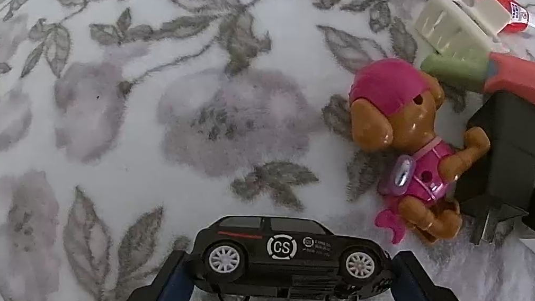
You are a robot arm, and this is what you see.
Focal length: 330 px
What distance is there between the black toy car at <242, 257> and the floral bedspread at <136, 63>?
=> 0.122 m.
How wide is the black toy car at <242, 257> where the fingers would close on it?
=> 0.028 m.
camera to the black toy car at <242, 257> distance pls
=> 0.100 m.
